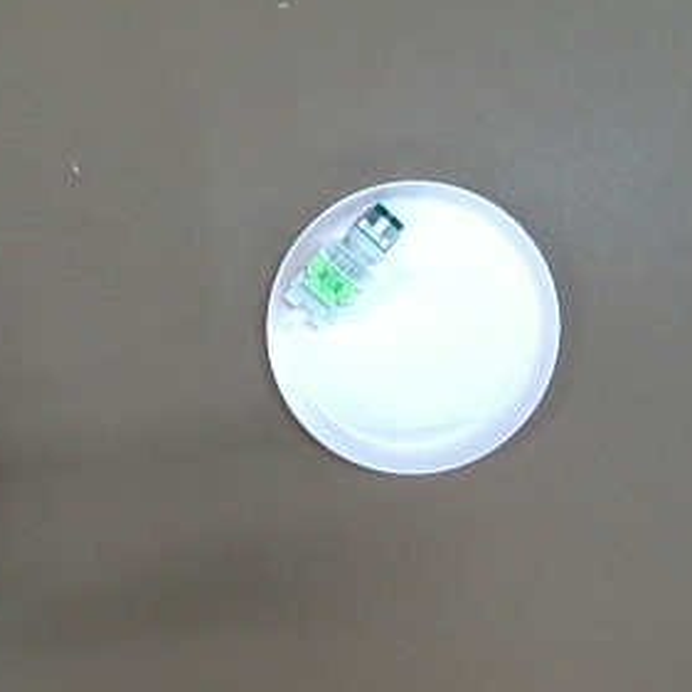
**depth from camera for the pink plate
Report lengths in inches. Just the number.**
24.1

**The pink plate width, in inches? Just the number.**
7.3

